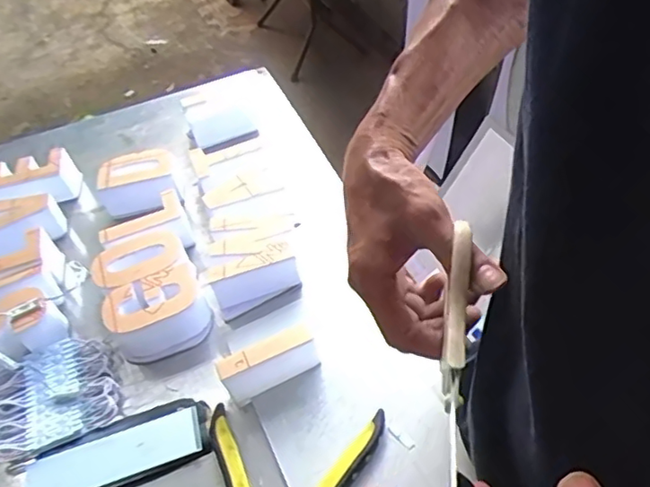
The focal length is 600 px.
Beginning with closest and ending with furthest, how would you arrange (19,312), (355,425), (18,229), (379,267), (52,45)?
1. (379,267)
2. (355,425)
3. (19,312)
4. (18,229)
5. (52,45)

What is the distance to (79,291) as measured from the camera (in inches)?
24.45

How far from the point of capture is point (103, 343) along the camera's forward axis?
0.586 metres

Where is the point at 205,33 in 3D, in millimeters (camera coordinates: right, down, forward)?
(-504, -894, 2583)

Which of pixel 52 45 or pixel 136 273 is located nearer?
pixel 136 273

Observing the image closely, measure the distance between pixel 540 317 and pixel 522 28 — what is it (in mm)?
253

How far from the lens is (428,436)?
1.568 ft

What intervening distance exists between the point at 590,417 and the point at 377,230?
0.156 m

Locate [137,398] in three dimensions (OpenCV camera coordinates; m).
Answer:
(-0.162, 0.135, 0.548)

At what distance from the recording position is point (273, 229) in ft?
2.028

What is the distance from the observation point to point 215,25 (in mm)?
2613

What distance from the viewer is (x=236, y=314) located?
59.5cm

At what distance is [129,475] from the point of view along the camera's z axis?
49.8 centimetres

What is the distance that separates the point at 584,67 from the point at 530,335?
123mm

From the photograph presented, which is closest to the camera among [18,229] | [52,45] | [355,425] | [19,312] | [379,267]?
[379,267]

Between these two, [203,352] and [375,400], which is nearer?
[375,400]

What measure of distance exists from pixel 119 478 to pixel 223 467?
8.0 centimetres

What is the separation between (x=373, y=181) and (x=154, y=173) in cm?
40.2

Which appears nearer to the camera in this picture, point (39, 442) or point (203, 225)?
point (39, 442)

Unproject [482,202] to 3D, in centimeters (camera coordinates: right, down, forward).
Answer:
(35.3, -9.2, 131.0)

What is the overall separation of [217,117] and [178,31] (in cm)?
201.6

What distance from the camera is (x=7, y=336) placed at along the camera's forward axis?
569mm

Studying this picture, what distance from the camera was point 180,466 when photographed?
0.501 metres
